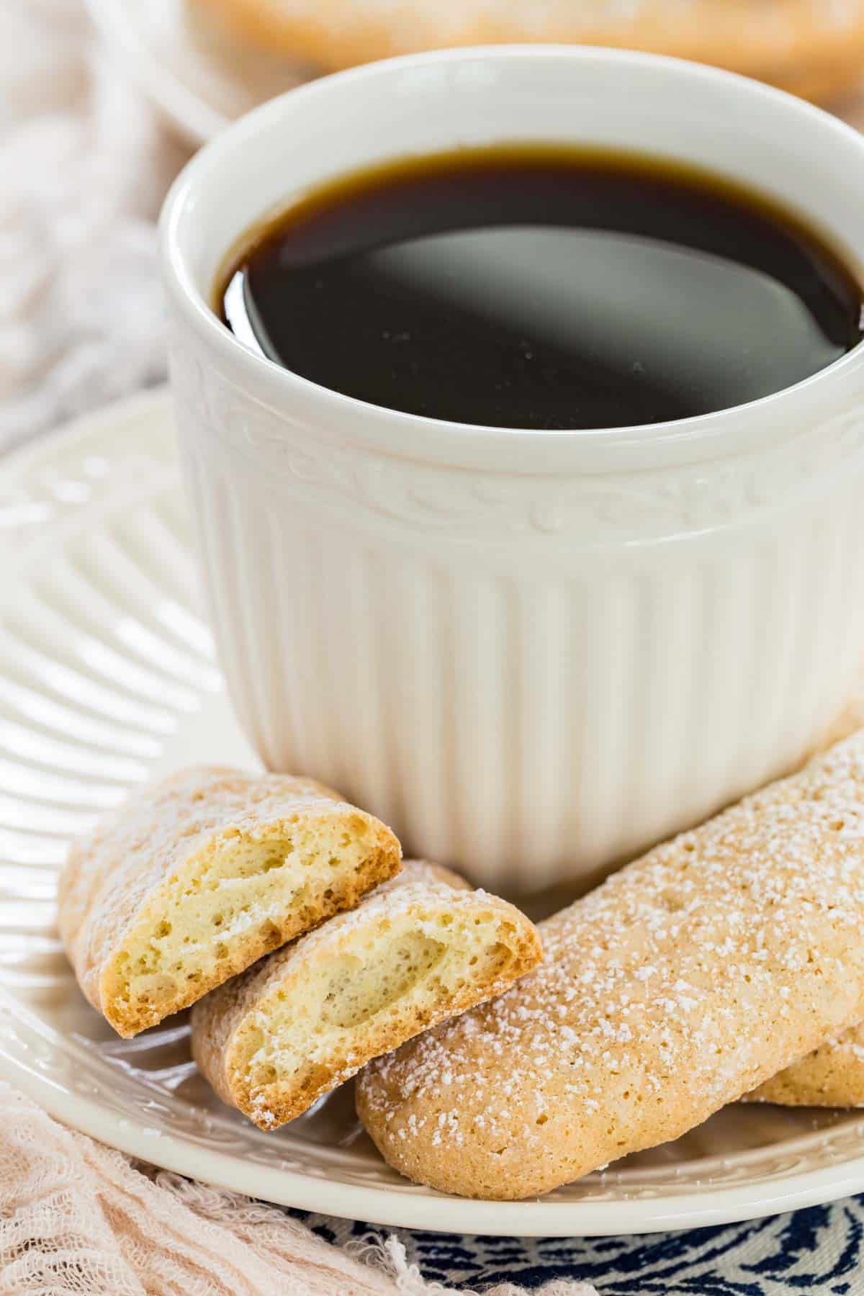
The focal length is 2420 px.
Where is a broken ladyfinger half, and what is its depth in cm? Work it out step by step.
Location: (358, 991)
Endpoints: (205, 1073), (510, 905)
Span in the image = √((510 − 205)² + (1073 − 905)²) = 348 px
Actual span ≈ 3.8 cm
Distance from the camera = focal length × actual span ÷ span in the image = 2420 × 3.8 ÷ 348 = 26.4 cm
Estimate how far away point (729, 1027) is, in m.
0.27
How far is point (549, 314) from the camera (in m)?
0.30
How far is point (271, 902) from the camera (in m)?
0.27
